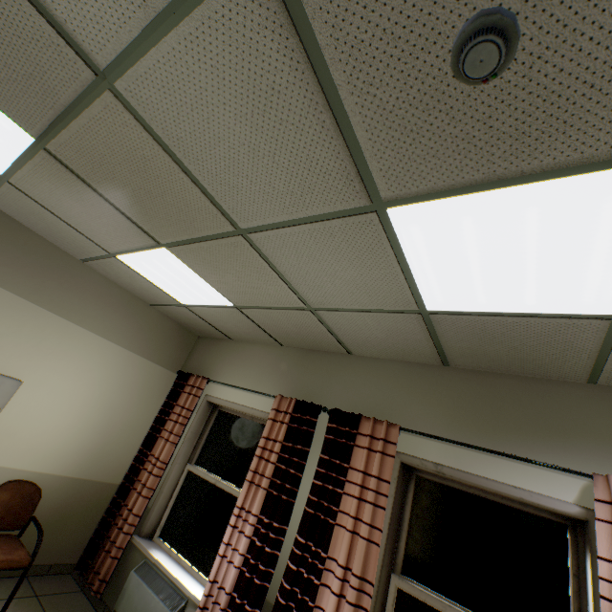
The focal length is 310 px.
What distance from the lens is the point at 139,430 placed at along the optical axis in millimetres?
4414

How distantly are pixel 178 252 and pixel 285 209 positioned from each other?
4.53 ft

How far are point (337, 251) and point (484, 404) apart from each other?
1876mm

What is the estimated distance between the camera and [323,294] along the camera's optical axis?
2473mm

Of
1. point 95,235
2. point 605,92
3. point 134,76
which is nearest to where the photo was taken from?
point 605,92

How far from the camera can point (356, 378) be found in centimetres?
331

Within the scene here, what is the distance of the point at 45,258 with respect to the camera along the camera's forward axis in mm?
3525

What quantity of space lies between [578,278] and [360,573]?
2399 mm

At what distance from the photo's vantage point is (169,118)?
1480mm

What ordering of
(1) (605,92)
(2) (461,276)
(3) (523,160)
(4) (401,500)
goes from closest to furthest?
(1) (605,92) → (3) (523,160) → (2) (461,276) → (4) (401,500)

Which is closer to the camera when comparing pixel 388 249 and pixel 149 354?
pixel 388 249

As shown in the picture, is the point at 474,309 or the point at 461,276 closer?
the point at 461,276

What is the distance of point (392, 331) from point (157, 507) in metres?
3.51

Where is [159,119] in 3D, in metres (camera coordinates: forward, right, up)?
(1.51, -0.72, 0.92)

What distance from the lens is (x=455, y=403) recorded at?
270cm

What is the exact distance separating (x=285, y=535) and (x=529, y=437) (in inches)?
85.5

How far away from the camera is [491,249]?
1.51m

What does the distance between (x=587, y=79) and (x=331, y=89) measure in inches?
30.6

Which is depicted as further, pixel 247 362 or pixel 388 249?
pixel 247 362

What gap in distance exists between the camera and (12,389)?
125 inches

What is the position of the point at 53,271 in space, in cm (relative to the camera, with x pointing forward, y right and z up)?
(358, -296, 41)

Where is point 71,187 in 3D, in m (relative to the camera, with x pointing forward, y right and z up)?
(2.36, -1.81, 0.91)

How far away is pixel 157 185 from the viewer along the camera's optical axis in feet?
6.48
